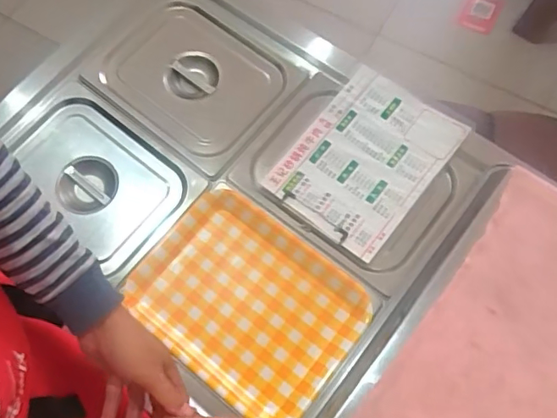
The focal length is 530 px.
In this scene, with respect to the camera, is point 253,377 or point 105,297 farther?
point 253,377

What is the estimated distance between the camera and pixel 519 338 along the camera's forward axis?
0.751 meters

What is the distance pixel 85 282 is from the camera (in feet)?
1.750

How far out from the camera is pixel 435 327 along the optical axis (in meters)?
0.749

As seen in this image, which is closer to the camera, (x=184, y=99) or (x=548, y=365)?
(x=548, y=365)

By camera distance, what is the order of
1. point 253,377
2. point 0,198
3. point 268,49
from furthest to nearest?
point 268,49 → point 253,377 → point 0,198

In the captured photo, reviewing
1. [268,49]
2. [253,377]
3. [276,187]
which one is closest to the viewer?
[253,377]

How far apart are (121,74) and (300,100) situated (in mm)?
331

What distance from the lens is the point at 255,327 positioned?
2.644ft

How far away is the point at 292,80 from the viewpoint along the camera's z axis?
0.971 meters

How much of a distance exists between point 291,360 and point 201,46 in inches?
22.82

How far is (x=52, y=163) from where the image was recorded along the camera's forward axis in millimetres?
887

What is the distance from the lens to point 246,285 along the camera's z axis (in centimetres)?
82.8

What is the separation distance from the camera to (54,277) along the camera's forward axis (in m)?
0.506

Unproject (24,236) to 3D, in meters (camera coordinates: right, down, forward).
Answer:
(-0.248, 0.027, 0.497)

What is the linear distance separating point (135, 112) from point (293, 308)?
43.1 centimetres

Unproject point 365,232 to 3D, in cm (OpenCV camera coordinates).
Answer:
(13.4, 3.6, 84.9)

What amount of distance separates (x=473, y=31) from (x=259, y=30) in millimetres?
1407

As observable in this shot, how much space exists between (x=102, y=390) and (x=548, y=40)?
6.712ft

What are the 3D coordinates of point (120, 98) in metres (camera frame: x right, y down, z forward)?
(-0.280, -0.196, 0.922)

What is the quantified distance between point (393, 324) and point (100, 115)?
0.593 m

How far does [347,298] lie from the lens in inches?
32.48

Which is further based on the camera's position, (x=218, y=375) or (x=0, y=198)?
(x=218, y=375)
